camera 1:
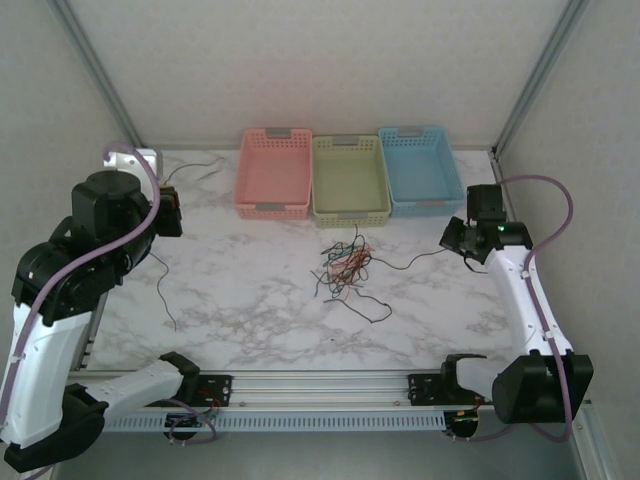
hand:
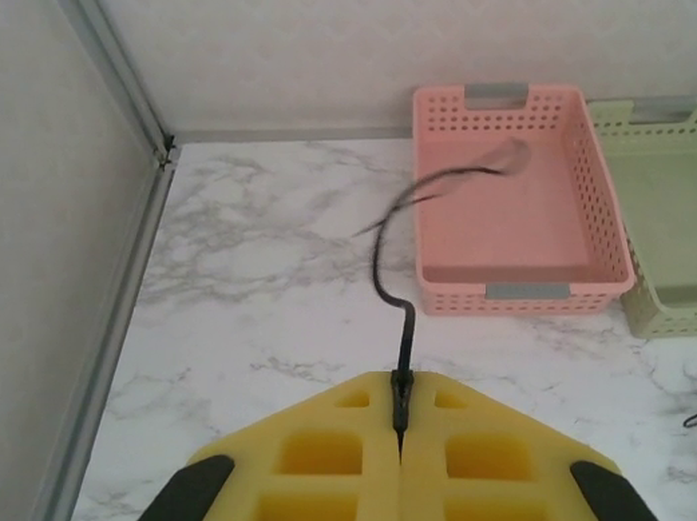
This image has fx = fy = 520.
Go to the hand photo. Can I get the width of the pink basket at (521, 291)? 21.7 centimeters
